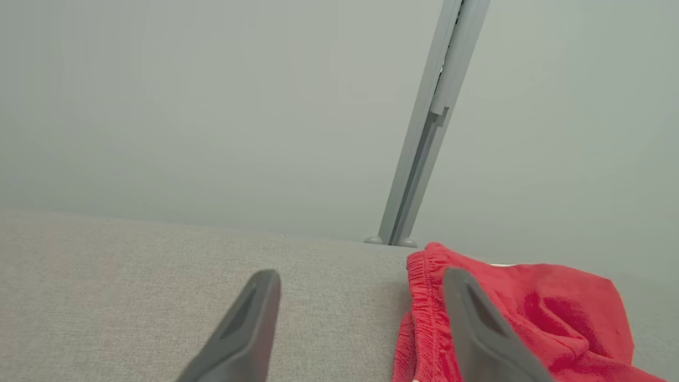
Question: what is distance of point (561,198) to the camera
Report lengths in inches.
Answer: It's about 32.0 in away.

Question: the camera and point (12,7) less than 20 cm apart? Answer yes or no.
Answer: No

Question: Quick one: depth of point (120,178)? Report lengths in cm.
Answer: Point (120,178) sits about 64.0 cm away.

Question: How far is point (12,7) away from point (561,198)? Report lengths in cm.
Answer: Somewhere around 92.0 cm.

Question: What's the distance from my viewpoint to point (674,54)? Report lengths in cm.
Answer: It's roughly 73.1 cm from the lens.

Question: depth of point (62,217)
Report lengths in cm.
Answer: Roughly 39.1 cm from the viewpoint.

